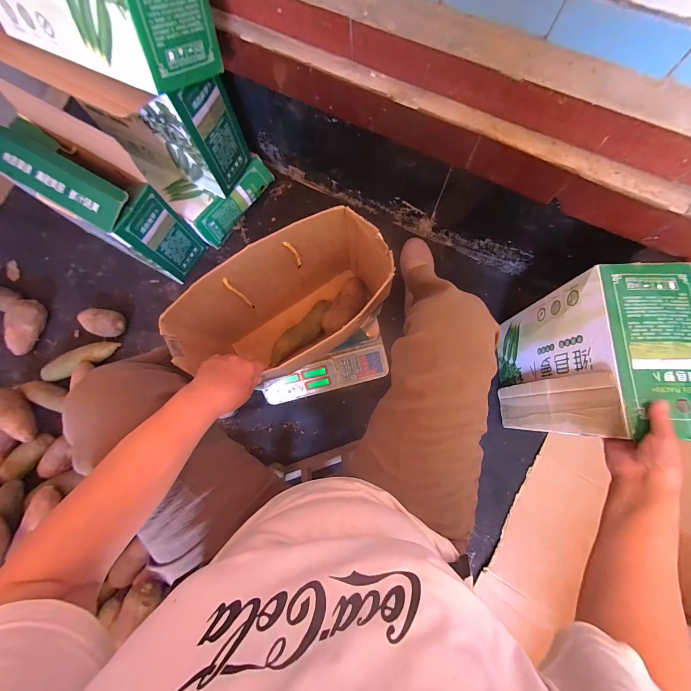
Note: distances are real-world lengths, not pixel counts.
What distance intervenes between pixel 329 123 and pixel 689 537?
4.072ft

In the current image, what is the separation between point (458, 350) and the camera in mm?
340

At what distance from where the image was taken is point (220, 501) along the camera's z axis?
15.18 inches

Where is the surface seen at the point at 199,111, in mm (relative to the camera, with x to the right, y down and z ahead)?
(-281, -451, 572)

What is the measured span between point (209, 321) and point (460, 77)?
561mm

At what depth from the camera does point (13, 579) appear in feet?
0.771

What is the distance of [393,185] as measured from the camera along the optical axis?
700 millimetres

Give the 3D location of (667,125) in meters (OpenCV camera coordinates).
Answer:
(0.385, -0.262, 0.354)

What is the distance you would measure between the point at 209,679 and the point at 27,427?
86.3cm

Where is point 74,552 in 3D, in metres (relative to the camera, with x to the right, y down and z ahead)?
(-0.236, 0.180, 0.258)

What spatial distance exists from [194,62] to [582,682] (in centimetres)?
84.0

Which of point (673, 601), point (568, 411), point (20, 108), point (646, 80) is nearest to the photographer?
point (673, 601)

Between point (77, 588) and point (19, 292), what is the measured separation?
0.950 meters

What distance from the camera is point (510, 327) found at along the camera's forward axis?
70.3 centimetres

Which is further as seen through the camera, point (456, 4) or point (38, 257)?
point (38, 257)

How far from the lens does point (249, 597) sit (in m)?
0.231

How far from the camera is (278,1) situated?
1.420ft

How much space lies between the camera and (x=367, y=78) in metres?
0.462

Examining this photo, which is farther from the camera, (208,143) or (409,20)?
(208,143)

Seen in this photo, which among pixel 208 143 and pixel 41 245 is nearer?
pixel 208 143

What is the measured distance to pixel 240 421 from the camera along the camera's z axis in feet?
2.541

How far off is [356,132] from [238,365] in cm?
51.2

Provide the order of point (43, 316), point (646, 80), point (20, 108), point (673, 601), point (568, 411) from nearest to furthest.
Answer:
point (673, 601) < point (646, 80) < point (568, 411) < point (20, 108) < point (43, 316)
